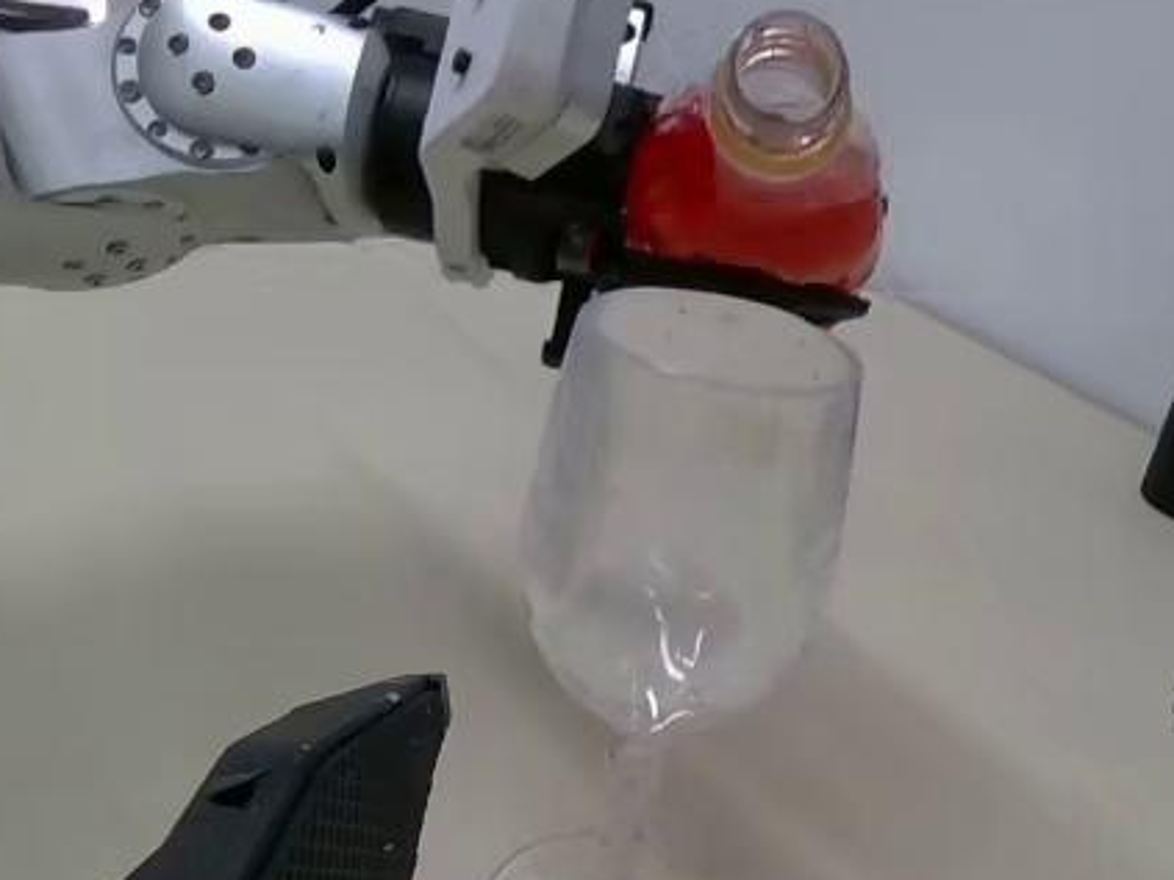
The span of the bottle from edge to edge is 5.6 cm.
